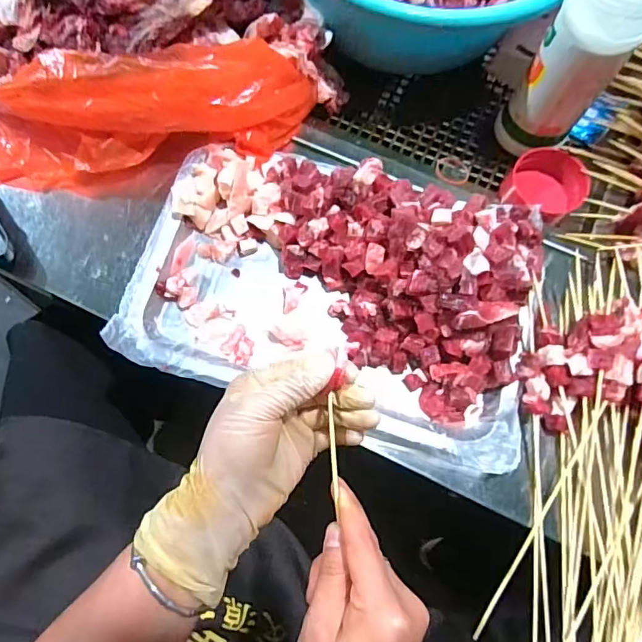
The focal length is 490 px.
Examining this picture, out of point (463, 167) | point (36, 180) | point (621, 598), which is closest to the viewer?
point (621, 598)

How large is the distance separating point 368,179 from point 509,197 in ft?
0.473

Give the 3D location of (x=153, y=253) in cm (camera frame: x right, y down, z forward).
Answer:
(-14.0, -5.4, 39.3)

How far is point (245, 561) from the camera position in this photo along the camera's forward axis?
1.519 ft

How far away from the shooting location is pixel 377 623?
9.31 inches

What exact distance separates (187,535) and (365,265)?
0.233 meters

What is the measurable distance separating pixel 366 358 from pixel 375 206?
0.122 metres

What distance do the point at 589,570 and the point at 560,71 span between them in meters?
0.376

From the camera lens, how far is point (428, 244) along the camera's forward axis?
365 millimetres

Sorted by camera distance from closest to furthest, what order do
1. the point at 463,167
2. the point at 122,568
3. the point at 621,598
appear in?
the point at 122,568 → the point at 621,598 → the point at 463,167

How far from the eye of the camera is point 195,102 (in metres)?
0.400

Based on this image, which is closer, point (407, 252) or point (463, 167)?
point (407, 252)

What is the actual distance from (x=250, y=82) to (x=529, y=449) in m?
0.363

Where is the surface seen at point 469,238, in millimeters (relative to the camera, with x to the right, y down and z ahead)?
(101, -56, 366)

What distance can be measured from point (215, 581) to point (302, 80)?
402mm

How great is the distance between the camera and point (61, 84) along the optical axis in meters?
0.373

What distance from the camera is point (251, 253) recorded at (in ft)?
1.380

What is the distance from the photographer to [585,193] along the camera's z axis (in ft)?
1.560

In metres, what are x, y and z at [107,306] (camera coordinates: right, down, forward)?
(-0.181, -0.011, 0.392)

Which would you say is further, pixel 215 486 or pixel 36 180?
pixel 36 180

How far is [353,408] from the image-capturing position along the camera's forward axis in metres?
0.288

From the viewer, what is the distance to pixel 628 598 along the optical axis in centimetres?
35.8

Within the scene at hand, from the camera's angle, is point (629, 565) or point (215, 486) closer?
point (215, 486)
